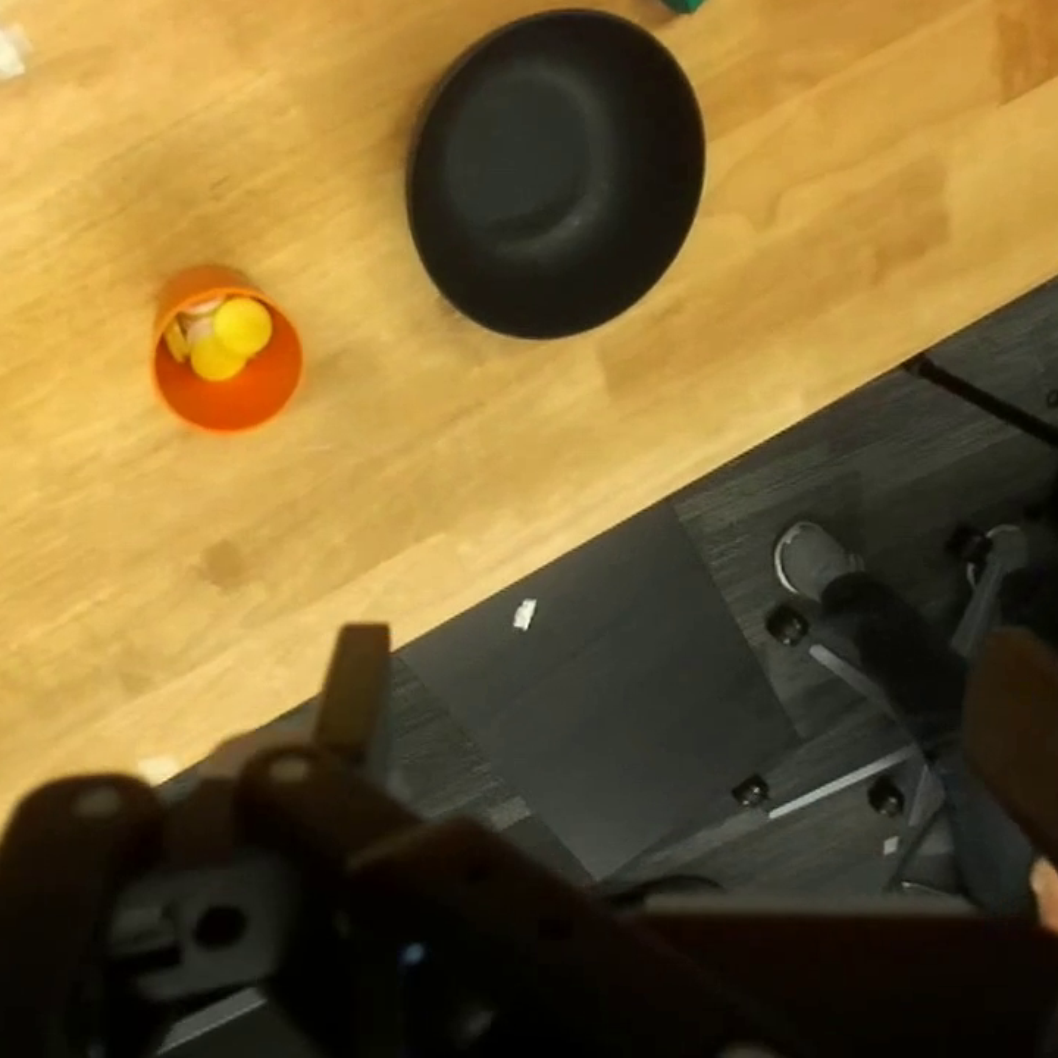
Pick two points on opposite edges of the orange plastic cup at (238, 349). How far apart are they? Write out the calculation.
Physical size: about 8.2 cm
Edges: (154, 347), (302, 352)
Size in pixels = sqrt((302 - 154)^2 + (352 - 347)^2) = 148 px
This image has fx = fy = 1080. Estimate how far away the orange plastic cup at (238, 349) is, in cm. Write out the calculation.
Depth = focal length * physical size / size in pixels = 1080 * 8.2 / 148 = 59.8 cm
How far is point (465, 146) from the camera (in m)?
0.604
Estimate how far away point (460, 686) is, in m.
1.121
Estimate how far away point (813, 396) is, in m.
0.773
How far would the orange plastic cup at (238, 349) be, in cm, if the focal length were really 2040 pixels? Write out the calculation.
Depth = focal length * physical size / size in pixels = 2040 * 8.2 / 148 = 113.0 cm
